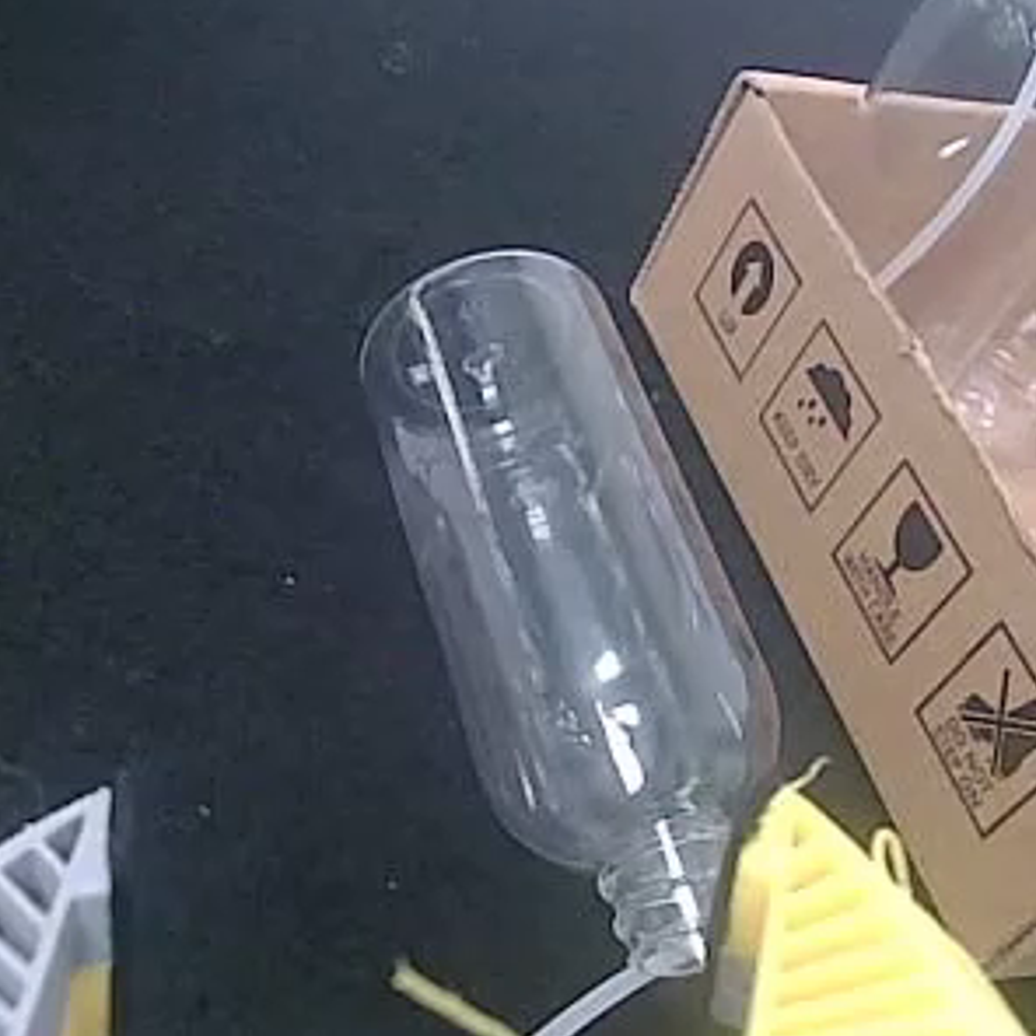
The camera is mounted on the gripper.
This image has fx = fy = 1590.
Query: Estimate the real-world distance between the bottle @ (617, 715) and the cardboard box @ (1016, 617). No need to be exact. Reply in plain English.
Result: Close to 6 centimeters.
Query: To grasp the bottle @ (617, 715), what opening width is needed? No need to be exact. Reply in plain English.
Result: It's about 4 centimeters across.
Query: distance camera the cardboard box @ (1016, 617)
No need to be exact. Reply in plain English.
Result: It's about 23 centimeters away.
